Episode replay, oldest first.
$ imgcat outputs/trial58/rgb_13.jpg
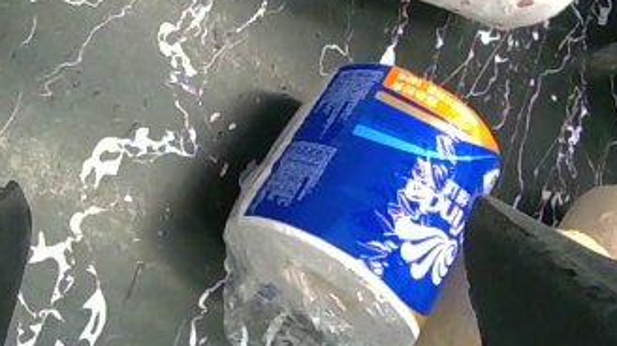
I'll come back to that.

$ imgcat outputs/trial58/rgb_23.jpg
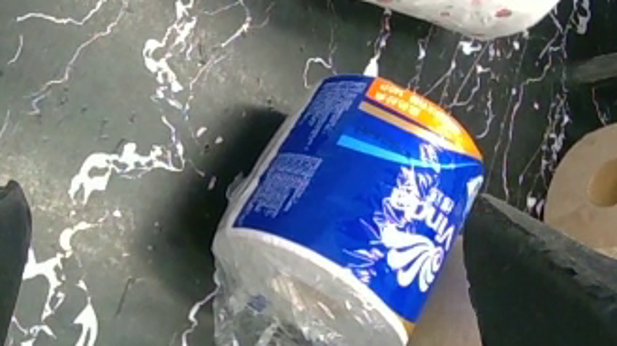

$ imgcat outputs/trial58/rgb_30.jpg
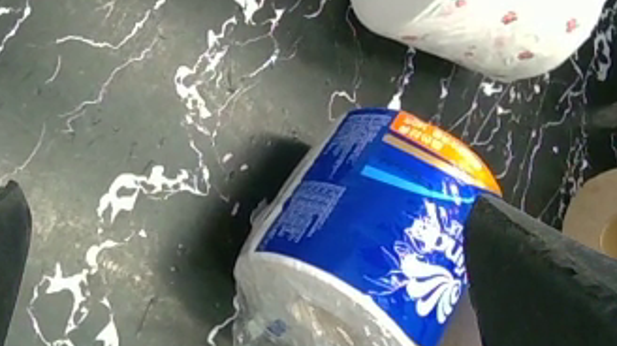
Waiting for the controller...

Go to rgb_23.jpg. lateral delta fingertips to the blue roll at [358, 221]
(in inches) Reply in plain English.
The arm's lateral step to align the jaws with the blue roll at [358, 221] is 1.9 inches right.
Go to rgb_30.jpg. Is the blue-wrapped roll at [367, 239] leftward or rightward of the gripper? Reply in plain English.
Compared with the jaws, the blue-wrapped roll at [367, 239] is off to the right.
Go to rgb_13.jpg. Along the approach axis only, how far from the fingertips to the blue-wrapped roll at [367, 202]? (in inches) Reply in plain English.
The fingertips would draw even with the blue-wrapped roll at [367, 202] after a forward move of 3.8 inches.
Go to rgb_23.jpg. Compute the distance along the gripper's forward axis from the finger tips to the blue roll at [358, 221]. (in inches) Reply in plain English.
The blue roll at [358, 221] lies ahead of the gripper tips, along the gripper axis, by 3.6 inches.
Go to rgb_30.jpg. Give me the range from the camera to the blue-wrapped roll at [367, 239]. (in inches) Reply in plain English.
The camera sees the blue-wrapped roll at [367, 239] at a depth of 13.1 inches.
